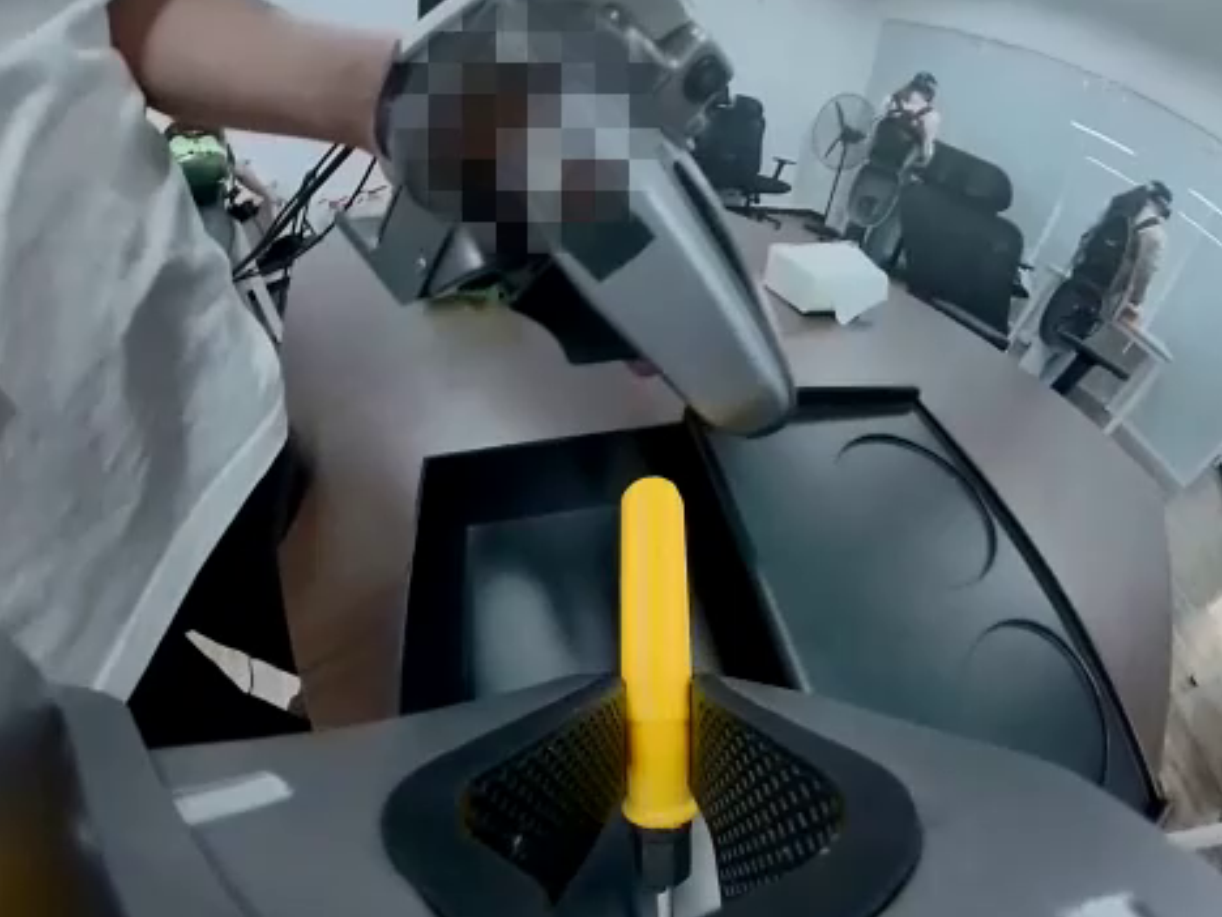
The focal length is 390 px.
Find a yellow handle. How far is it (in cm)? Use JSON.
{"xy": [654, 515], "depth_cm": 12.7}
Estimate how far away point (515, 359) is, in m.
0.316
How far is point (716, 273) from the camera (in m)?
0.088
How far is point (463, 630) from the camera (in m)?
0.166
